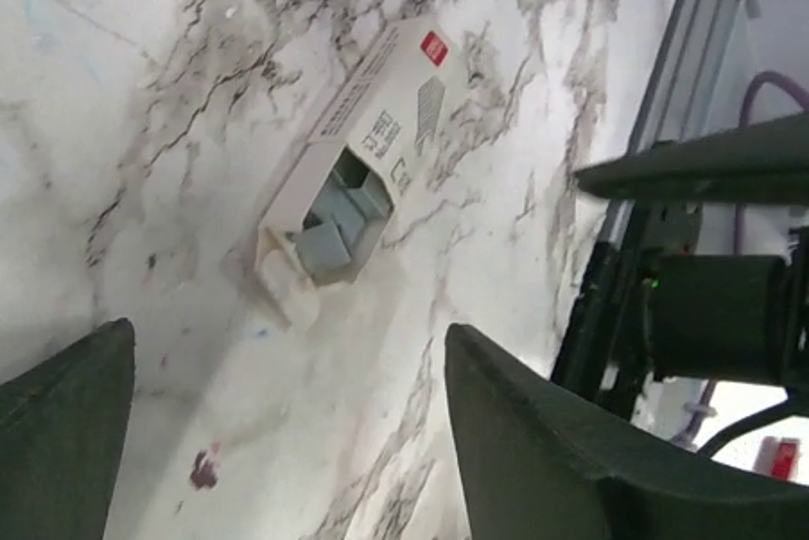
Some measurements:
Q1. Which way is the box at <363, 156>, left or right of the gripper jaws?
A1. right

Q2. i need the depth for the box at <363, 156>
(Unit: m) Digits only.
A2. 0.188

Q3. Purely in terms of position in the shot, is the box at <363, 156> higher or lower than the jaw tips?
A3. higher

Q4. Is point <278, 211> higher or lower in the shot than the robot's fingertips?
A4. higher

